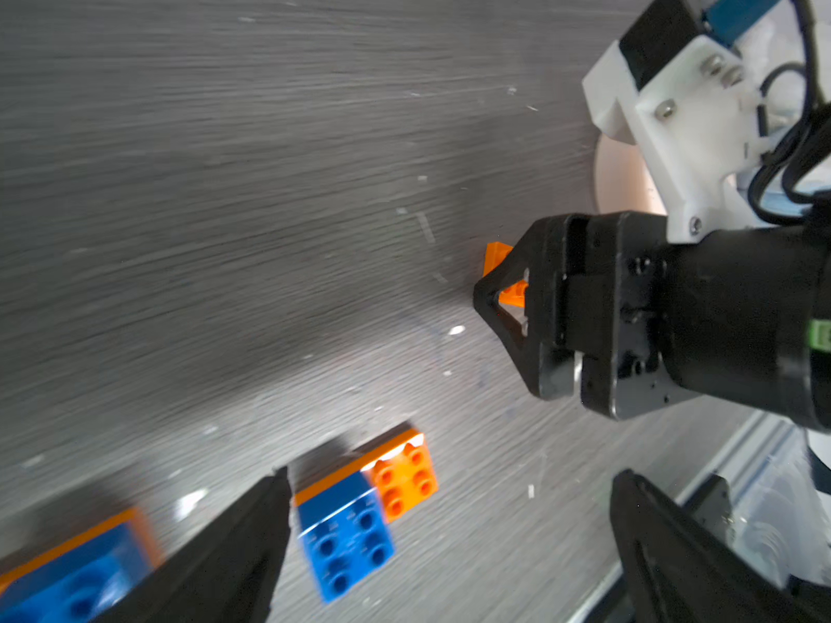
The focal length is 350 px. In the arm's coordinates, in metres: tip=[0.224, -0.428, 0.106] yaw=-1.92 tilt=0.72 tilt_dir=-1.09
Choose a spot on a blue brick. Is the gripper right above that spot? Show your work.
Blue brick: at (348, 543)
Spot straight below the gripper: (352, 417)
Gap right in the picture ≈ -0.009 m
Gap up in the picture ≈ -0.039 m
Picture right, in the arm's axes = (cos(yaw), sin(yaw)) = (cos(-1.92), sin(-1.92)) = (-0.342, -0.940)
Picture up, in the arm's axes = (-sin(yaw), cos(yaw)) = (0.940, -0.342)
Move = gap right × picture right + gap up × picture up = -0.009 × (-0.342, -0.940) + (-0.039) × (0.940, -0.342) = (-0.034, 0.022) m
New position = tip + move = (0.224, -0.428) + (-0.034, 0.022) = (0.190, -0.406) m
Distance to move = √((-0.034)² + 0.022²) = 0.040 m
Lined up (within 0.02 m)? 0.040 ≥ 0.02, so no
